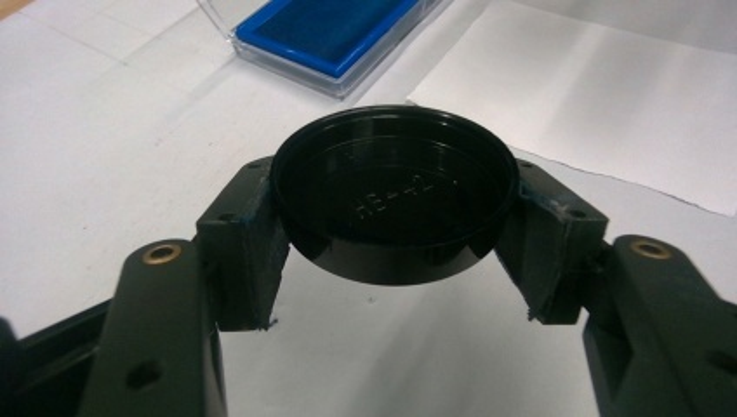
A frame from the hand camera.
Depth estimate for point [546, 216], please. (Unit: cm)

8 cm.

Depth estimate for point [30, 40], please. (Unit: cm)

28 cm.

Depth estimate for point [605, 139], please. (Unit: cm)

17 cm.

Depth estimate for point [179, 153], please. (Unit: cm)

20 cm.

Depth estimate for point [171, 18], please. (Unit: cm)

28 cm.

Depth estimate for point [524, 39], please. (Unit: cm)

22 cm.

